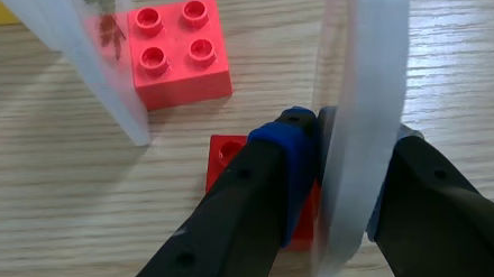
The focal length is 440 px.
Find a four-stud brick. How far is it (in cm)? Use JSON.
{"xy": [180, 51], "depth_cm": 14.9}
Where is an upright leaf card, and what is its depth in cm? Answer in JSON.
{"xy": [364, 22], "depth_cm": 8.3}
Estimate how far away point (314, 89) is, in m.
0.166
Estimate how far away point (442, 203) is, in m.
0.104
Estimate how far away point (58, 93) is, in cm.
16.6
